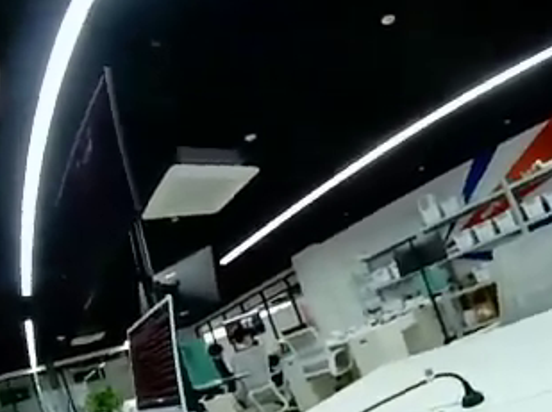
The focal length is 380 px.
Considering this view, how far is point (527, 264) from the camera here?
128.6cm

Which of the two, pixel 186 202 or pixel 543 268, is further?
pixel 186 202

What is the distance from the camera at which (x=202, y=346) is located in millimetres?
1966

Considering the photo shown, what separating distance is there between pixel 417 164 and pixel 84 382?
5.660 meters

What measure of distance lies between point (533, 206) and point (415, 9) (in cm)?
307.3

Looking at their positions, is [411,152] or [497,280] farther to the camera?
[411,152]

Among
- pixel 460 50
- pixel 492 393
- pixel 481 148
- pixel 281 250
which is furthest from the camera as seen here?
pixel 281 250

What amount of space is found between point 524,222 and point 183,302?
420.7 centimetres

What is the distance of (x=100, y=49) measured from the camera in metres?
2.158

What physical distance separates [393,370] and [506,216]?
4241mm

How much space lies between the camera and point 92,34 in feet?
6.648

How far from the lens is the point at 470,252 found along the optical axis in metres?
4.670

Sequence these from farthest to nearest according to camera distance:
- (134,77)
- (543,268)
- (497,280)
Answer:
1. (134,77)
2. (497,280)
3. (543,268)

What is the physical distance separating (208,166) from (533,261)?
2622 mm

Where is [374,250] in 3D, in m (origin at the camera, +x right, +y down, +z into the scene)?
(1.425, 0.645, 5.318)

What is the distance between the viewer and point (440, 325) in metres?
3.682

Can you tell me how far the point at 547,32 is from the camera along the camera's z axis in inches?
112.02

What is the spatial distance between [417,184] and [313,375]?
10.849ft

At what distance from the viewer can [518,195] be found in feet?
13.987

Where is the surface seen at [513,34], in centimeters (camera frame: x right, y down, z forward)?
(215.8, -182.0, 290.0)

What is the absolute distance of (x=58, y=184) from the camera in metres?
3.109

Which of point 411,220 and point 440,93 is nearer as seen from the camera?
point 440,93

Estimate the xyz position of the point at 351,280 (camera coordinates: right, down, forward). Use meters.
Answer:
(1.078, 1.086, 5.296)
